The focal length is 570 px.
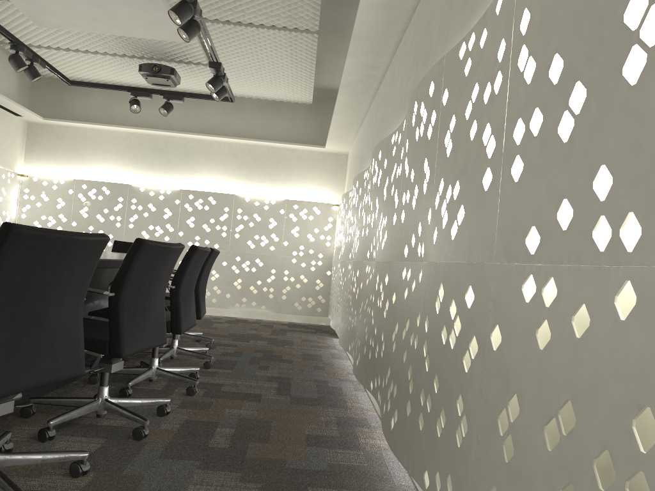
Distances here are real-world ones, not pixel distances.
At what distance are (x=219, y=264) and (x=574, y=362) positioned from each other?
5.85 meters

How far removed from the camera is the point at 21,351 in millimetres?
1500

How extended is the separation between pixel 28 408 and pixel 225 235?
4405mm

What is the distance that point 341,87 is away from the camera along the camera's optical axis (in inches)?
164

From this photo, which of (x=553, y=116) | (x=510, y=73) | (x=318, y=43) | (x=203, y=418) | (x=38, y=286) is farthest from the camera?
(x=318, y=43)

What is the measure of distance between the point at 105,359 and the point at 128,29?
8.08ft

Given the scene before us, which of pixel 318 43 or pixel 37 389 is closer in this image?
pixel 37 389

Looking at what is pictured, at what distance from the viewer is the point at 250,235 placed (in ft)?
21.2

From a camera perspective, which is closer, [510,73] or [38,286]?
[510,73]

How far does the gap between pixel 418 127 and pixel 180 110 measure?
202 inches

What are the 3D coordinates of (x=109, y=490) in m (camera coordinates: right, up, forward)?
(-0.65, -0.72, 1.68)

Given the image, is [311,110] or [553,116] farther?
[311,110]

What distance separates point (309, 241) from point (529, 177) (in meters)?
5.51

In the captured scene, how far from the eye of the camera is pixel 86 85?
493 cm

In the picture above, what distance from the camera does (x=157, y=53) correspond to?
5.17 meters

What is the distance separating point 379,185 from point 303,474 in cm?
160

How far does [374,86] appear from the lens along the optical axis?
408 cm

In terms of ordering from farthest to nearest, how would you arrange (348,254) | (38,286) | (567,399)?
1. (348,254)
2. (38,286)
3. (567,399)

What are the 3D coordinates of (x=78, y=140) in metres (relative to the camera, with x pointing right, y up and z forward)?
(-2.87, 1.21, 6.54)

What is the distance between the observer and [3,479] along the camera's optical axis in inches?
58.4

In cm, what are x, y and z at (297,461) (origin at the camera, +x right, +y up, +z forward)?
(-11, -78, 205)

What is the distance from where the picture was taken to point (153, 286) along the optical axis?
89.3 inches

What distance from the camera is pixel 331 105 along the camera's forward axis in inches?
264
